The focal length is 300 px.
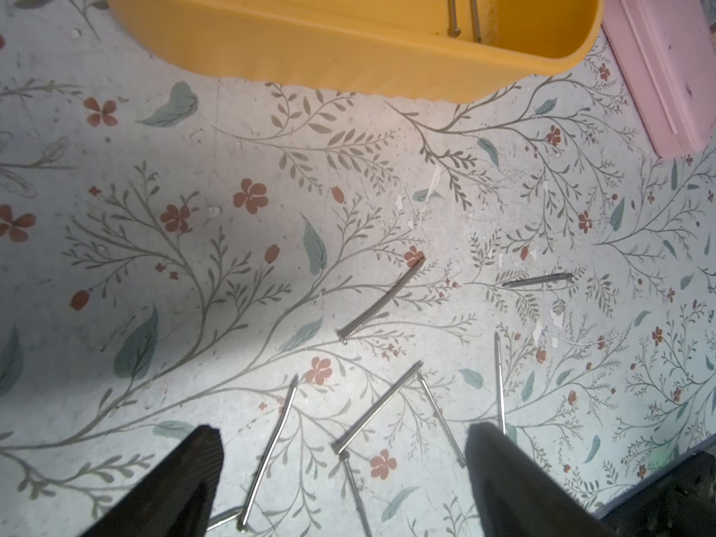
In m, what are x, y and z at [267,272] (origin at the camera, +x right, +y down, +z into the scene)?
(-0.047, 0.002, 0.154)

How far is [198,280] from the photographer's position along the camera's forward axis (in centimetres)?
14.0

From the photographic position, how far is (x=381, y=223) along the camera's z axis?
0.600 feet

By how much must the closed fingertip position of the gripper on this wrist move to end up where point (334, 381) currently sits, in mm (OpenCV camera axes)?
(-8, 10, 77)

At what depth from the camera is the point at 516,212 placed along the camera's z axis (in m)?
0.233

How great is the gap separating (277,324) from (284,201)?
0.200ft

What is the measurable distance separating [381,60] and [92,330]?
0.545 feet

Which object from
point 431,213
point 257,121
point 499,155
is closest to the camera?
point 257,121

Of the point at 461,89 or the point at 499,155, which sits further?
the point at 499,155

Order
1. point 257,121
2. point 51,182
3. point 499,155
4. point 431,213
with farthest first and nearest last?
1. point 499,155
2. point 431,213
3. point 257,121
4. point 51,182

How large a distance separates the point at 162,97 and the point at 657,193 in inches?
16.82

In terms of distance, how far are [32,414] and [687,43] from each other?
1.650 ft

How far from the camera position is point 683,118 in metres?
0.282

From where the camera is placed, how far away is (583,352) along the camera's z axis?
27.2 cm

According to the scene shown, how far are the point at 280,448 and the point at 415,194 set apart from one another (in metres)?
0.158

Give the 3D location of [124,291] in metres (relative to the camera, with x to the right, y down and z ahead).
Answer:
(-0.103, 0.009, 0.127)

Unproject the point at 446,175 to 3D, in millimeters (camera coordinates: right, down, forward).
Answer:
(57, -58, 203)

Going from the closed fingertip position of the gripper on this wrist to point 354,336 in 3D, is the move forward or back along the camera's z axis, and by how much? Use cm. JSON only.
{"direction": "forward", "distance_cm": 8.1}

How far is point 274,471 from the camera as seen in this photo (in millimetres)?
158

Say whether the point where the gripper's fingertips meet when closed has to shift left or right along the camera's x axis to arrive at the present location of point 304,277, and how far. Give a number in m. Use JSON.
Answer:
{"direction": "left", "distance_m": 0.024}

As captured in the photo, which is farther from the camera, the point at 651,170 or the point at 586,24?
the point at 651,170

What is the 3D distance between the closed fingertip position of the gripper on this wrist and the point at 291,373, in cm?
7.2

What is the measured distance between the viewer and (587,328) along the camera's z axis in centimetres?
27.4

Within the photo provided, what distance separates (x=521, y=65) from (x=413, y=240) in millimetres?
95

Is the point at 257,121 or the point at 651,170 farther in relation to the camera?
the point at 651,170

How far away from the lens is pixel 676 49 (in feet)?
0.883

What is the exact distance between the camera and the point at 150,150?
0.130m
